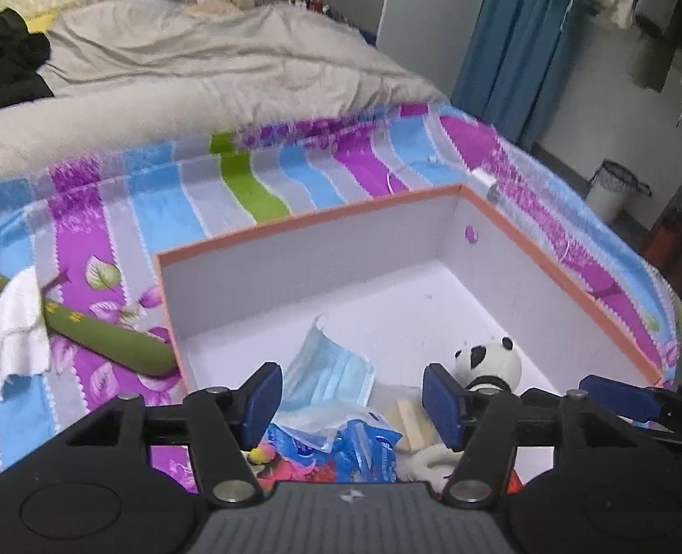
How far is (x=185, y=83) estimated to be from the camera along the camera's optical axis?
0.59 m

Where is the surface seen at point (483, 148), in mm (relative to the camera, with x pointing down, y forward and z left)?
(-243, 691, -266)

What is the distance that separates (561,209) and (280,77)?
589 mm

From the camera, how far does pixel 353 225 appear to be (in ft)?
1.30

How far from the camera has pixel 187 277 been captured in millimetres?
331

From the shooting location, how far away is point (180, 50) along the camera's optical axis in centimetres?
75.1

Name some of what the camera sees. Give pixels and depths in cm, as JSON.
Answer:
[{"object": "toy panda", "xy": [489, 358], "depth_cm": 34.2}, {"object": "orange box", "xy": [312, 221], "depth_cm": 36.7}]

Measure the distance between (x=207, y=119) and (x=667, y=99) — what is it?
2.09 metres

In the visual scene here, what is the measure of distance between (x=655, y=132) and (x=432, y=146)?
171.6 cm

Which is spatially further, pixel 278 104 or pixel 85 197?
pixel 278 104

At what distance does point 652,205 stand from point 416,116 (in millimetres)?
1784

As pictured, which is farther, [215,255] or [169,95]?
[169,95]

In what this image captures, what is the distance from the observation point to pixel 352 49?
3.066 ft

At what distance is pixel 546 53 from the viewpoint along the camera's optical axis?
5.539ft

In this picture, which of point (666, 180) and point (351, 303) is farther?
point (666, 180)

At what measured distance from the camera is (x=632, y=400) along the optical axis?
0.17 meters

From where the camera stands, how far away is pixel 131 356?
340 millimetres

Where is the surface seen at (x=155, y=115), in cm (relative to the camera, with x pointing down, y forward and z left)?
(-24.8, 53.5, 28.7)
